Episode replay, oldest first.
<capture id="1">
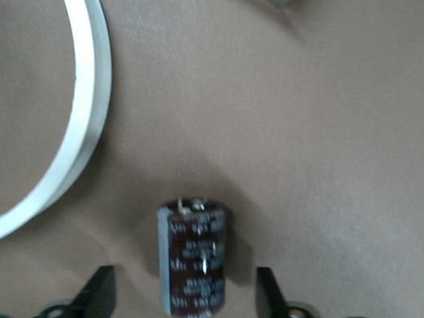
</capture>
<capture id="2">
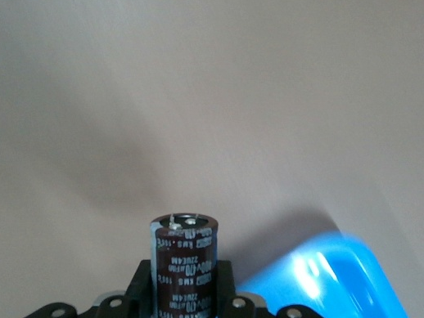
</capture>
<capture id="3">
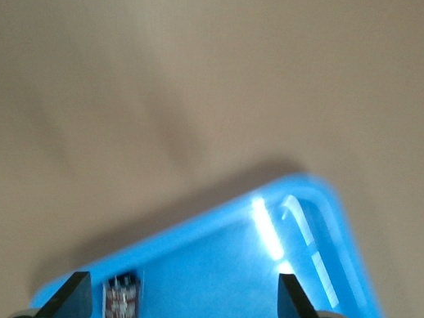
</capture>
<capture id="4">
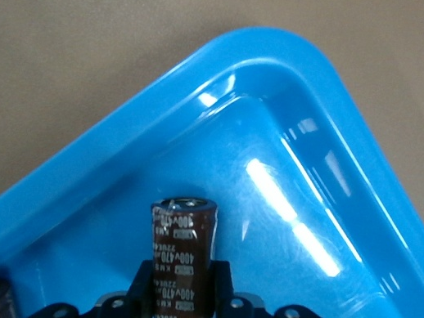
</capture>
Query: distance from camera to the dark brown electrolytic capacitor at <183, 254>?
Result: Depth: 129 millimetres.
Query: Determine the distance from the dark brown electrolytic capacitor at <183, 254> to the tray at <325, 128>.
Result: About 76 millimetres, straight-line.
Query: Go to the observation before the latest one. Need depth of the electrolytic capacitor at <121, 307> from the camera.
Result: Maybe 239 millimetres.
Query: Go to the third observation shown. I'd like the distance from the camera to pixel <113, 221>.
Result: The camera is 262 millimetres from pixel <113, 221>.
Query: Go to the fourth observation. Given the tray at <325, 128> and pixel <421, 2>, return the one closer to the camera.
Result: The tray at <325, 128> is the nearer one.
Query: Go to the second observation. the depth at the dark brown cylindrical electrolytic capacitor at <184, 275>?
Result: 128 millimetres from the camera.
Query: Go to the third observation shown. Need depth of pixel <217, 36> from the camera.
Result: Maybe 254 millimetres.
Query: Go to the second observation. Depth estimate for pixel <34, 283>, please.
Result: Approximately 214 millimetres.
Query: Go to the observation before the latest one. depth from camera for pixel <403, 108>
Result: Its depth is about 274 millimetres.
